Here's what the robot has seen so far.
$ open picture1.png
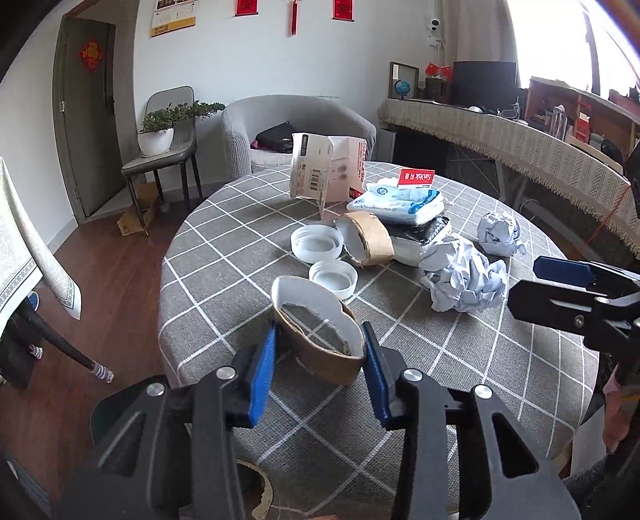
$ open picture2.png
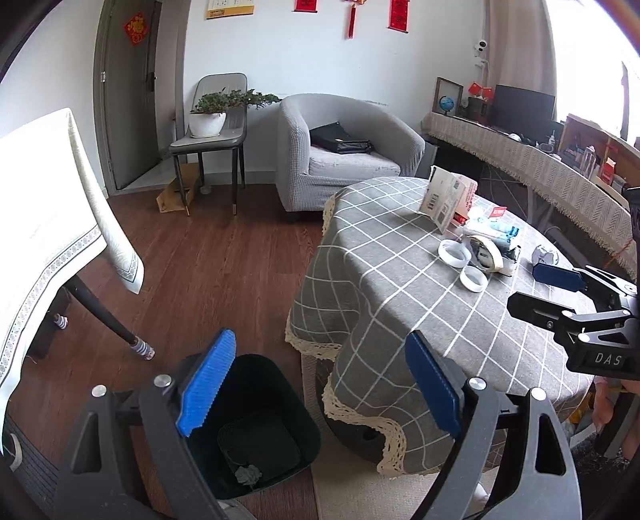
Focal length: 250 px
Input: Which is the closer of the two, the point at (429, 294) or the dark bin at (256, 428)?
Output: The point at (429, 294)
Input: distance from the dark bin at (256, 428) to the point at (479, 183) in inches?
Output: 80.7 inches
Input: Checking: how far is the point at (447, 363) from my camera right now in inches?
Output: 3.3 inches
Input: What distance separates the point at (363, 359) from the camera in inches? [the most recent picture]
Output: 8.1 inches
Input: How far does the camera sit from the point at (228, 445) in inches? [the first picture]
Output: 1.9 inches
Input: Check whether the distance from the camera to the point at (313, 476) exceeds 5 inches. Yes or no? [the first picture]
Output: No
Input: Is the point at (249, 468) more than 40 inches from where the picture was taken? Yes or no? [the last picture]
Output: No
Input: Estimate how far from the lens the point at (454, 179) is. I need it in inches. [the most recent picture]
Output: 10.9 inches
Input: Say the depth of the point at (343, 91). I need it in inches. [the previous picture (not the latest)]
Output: 53.7 inches
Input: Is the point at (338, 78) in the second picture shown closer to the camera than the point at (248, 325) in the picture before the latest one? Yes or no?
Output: No
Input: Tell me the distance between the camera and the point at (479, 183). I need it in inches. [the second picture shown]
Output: 60.7 inches
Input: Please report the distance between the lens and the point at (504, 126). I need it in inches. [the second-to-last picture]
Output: 24.8 inches
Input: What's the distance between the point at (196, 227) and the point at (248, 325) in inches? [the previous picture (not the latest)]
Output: 5.4 inches
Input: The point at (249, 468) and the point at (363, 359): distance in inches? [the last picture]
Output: 19.5 inches
